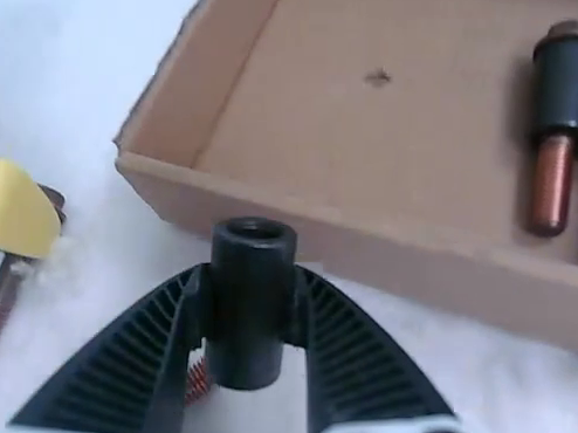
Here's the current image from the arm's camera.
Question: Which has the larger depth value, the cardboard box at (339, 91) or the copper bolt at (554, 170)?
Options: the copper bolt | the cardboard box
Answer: the cardboard box

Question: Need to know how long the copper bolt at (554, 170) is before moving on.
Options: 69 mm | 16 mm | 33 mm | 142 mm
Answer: 33 mm

